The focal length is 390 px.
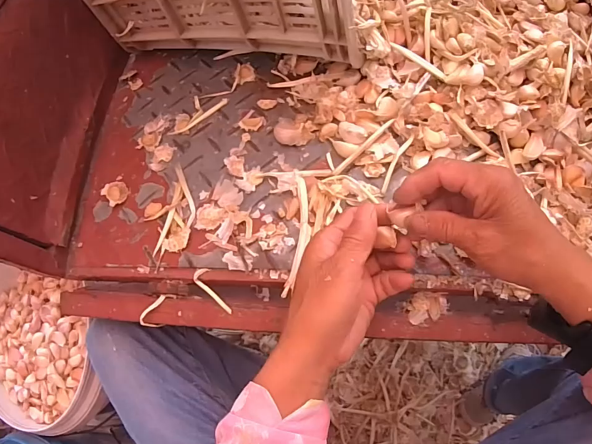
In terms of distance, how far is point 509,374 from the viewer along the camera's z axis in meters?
0.477

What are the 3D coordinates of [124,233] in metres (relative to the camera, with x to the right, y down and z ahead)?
(-0.176, 0.006, 0.370)

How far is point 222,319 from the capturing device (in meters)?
0.334

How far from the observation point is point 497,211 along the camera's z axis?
211mm

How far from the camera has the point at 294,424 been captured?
0.227 m

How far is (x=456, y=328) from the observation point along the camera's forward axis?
315mm

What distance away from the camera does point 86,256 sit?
14.56 inches

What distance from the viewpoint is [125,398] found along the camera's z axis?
351mm

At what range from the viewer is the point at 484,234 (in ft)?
0.709

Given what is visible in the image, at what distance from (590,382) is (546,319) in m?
0.061

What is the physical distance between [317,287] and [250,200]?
0.496 feet

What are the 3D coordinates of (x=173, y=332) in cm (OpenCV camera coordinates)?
(-14.3, 12.3, 41.5)

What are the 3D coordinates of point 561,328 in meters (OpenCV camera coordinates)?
(0.189, 0.067, 0.219)

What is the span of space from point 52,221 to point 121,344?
152mm

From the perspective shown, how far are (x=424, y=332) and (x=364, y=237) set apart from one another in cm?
12.6

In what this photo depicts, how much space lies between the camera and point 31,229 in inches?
12.55
